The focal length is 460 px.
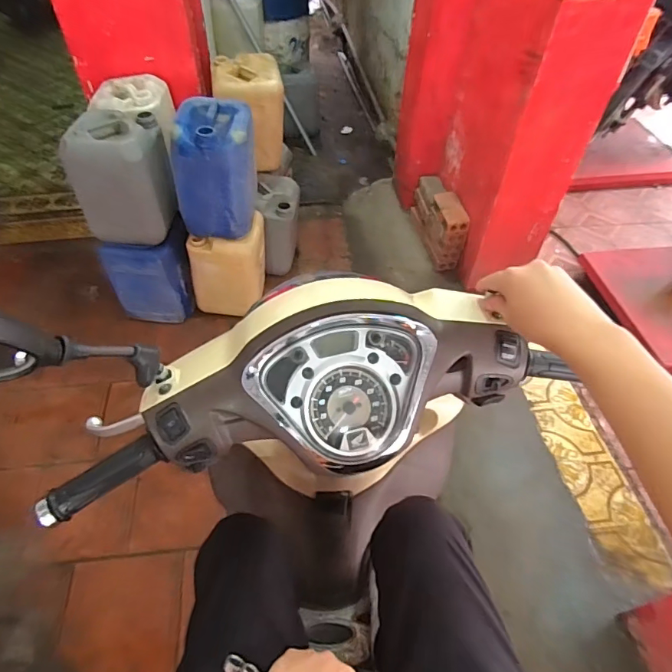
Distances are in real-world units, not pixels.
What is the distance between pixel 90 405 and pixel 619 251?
7.748 feet

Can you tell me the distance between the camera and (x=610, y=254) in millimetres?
2135

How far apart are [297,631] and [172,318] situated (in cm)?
147.7

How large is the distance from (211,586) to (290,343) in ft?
0.993

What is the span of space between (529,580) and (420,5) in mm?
2009

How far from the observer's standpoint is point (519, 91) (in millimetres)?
1432

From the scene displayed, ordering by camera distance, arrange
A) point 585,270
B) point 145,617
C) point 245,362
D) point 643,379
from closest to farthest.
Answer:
point 643,379 < point 245,362 < point 145,617 < point 585,270

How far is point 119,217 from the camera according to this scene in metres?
1.458

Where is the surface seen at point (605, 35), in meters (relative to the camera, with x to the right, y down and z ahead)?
(0.739, -0.828, 1.272)

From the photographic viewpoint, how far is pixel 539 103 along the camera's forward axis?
1.396m

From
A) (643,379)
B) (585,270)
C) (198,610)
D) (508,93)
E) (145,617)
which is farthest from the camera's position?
(585,270)

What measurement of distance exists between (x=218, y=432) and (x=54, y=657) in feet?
4.023

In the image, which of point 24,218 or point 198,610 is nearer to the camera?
point 198,610

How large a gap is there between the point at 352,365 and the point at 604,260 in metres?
2.077

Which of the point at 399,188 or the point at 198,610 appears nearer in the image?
the point at 198,610

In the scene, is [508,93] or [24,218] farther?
[24,218]

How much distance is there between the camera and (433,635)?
0.509 meters

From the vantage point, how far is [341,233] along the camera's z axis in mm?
2223

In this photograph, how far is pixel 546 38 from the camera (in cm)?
126.0

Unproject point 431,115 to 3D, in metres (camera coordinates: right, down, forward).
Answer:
(0.404, -0.949, 1.958)

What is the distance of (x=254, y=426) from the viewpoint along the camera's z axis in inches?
18.88

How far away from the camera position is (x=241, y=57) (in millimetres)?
1649

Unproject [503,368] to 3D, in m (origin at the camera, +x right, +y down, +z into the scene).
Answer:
(0.179, 0.034, 0.510)
